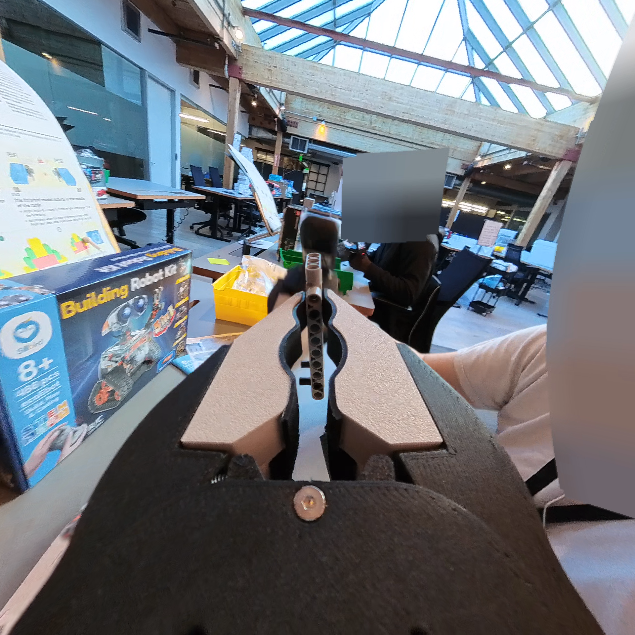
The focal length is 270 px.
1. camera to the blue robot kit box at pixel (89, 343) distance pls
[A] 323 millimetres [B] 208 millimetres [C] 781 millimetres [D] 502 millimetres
[A] 323 millimetres
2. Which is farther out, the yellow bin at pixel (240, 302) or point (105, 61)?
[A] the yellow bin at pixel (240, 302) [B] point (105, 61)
[B] point (105, 61)
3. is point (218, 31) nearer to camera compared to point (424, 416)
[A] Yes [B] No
[B] No
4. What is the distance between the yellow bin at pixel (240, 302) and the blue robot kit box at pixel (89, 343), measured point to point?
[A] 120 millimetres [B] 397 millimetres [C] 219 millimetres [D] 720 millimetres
[B] 397 millimetres
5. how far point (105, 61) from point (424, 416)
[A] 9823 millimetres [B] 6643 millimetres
[B] 6643 millimetres
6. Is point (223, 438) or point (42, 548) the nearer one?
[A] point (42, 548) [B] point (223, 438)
[B] point (223, 438)
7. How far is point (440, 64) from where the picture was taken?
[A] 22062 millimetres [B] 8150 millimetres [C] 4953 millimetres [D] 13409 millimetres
[C] 4953 millimetres
